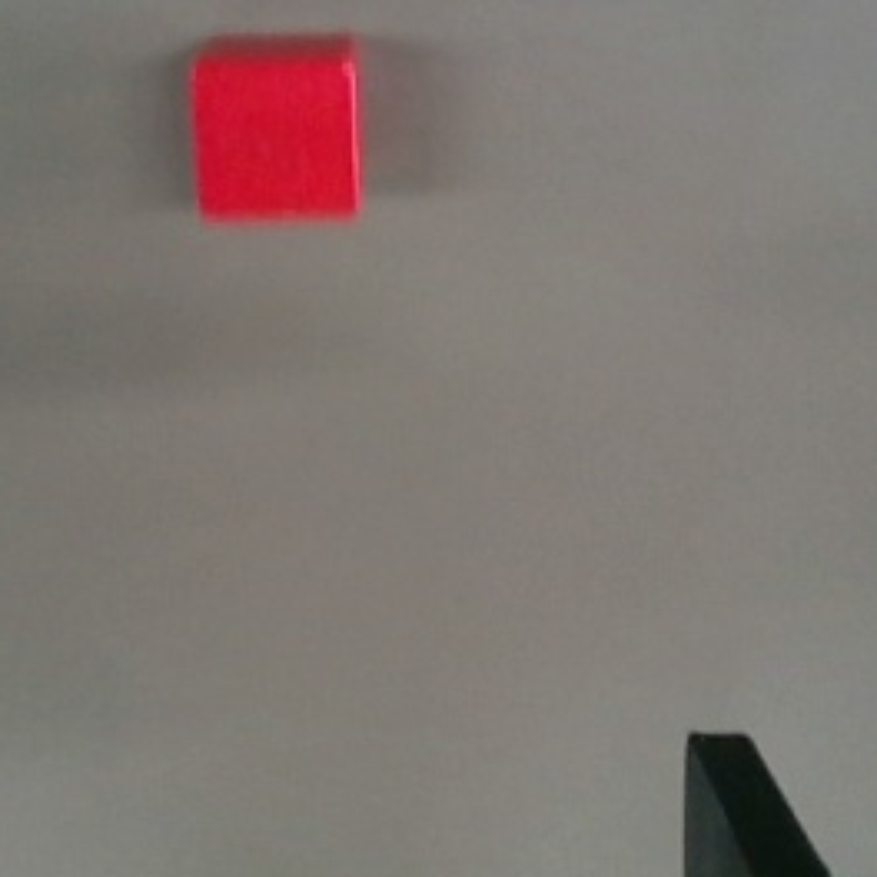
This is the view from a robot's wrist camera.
The estimated width of the red block near (274, 97) is 0.048 m.
The distance from the camera to the red block near (274, 97) is 0.378 m.
